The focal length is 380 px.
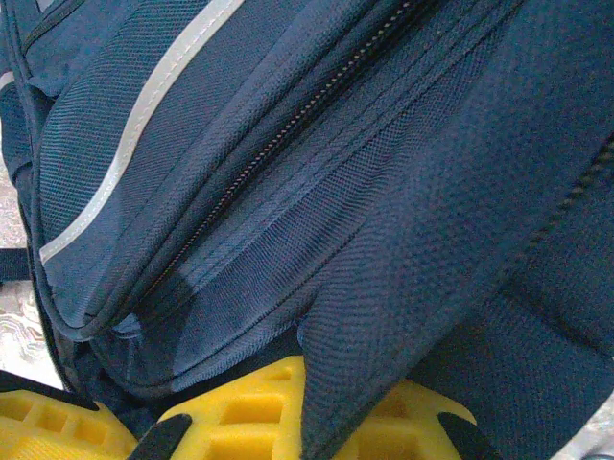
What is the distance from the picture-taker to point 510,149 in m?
0.054

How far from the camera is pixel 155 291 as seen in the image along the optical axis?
0.407ft

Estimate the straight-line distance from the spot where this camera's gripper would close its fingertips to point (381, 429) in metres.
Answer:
0.037

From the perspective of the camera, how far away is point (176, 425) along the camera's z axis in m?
0.060

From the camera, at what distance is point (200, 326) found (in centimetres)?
11.7

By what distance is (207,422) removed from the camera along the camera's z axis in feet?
0.201

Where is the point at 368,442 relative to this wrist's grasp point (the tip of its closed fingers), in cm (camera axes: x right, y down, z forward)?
(0.8, -0.2, -3.5)

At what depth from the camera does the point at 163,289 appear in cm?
12.2

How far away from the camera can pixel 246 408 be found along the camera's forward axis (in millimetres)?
72

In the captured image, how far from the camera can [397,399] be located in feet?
0.227

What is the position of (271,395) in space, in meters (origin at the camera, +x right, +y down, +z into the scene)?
(-0.007, 0.032, 0.071)

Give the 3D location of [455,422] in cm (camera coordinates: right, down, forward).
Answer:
(2.4, 3.1, 6.0)

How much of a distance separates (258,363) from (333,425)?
53 mm

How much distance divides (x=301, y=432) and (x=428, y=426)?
0.020 metres

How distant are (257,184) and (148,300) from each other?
0.200 ft

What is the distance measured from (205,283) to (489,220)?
0.085 meters

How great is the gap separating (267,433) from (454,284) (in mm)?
37

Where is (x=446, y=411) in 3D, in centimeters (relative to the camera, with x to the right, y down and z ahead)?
(2.3, 3.1, 6.3)

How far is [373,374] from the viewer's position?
0.194 ft

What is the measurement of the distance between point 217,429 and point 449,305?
0.042 m
